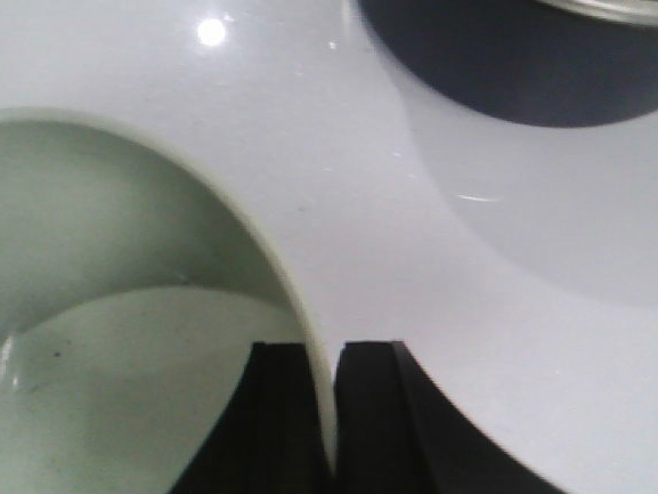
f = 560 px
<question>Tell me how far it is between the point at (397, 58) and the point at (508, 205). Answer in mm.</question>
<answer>approx. 71 millimetres</answer>
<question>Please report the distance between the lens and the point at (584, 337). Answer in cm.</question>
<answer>approx. 21 centimetres</answer>
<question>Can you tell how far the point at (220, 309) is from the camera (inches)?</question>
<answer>approx. 7 inches</answer>
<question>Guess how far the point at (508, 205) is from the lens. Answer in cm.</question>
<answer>approx. 21 centimetres</answer>
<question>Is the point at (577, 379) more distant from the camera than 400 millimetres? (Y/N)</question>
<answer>N</answer>
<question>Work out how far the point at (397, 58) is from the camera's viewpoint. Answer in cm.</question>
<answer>approx. 22 centimetres</answer>
